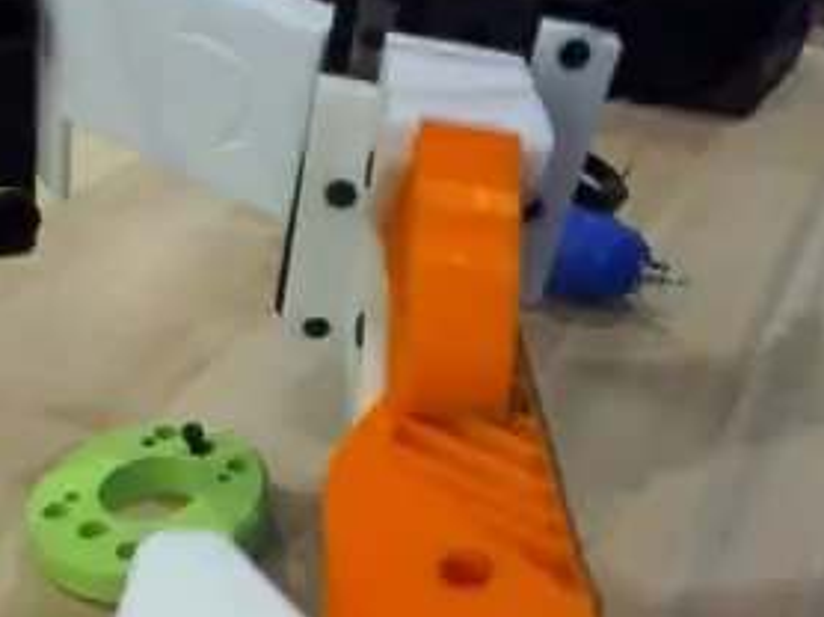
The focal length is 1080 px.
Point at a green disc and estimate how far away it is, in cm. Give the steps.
Pixel: (170, 476)
Edge pixels: (30, 546), (263, 465)
Size in pixels = √((263 − 30)² + (546 − 465)²) = 247 px
Physical size ≈ 8.9 cm
Depth = focal length × physical size / size in pixels = 1080 × 8.9 / 247 = 38.9 cm
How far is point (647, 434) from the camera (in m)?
0.472
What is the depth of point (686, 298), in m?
0.567
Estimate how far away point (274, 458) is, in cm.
45.5
